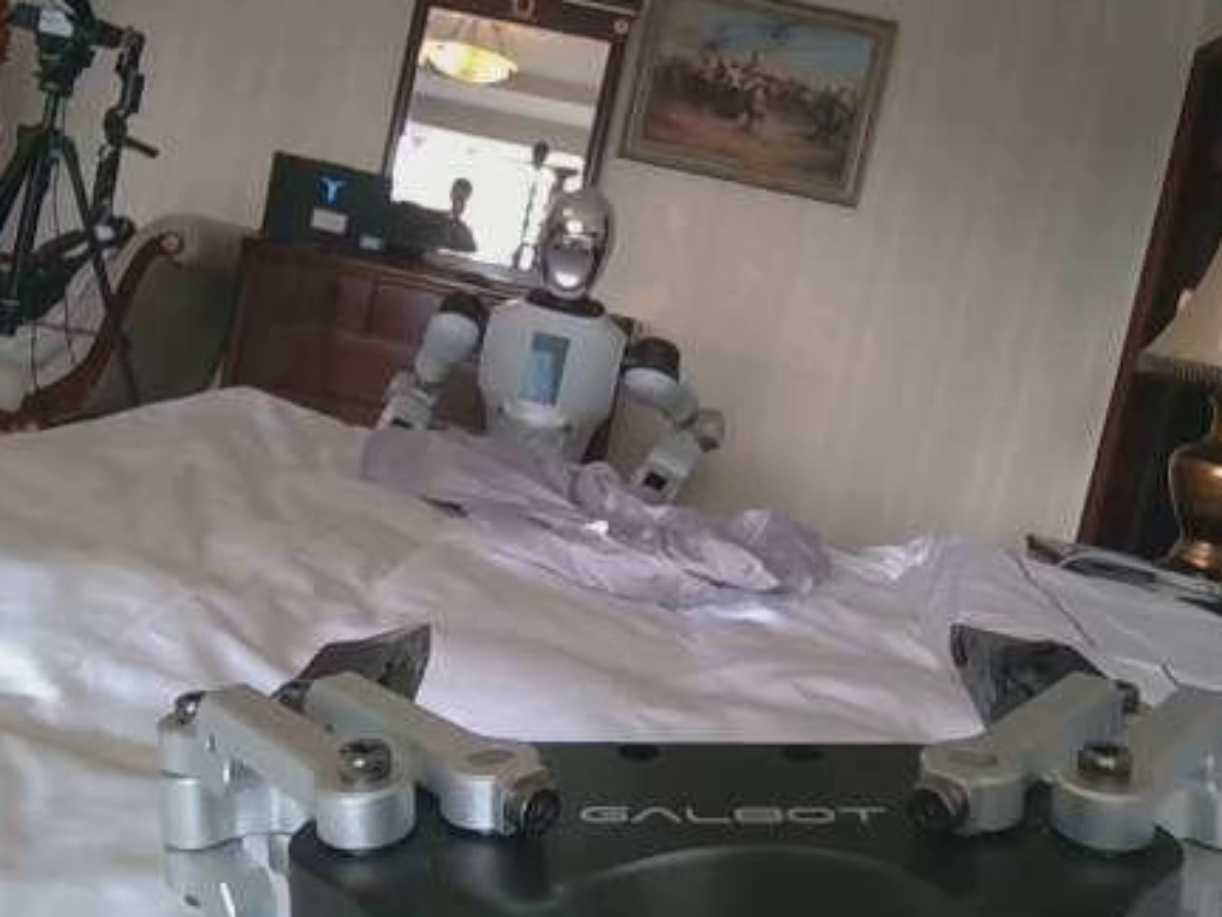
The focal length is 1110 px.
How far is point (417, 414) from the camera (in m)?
2.317
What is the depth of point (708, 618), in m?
1.116
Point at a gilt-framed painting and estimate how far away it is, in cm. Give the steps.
Position in the image: (756, 89)
Edges: (641, 65), (873, 114)
Span in pixels = √((873 − 641)² + (114 − 65)²) = 237 px
True span ≈ 77.6 cm
Depth = focal length × true span ÷ span in pixels = 1110 × 77.6 ÷ 237 = 363.4 cm
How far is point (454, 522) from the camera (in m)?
1.262
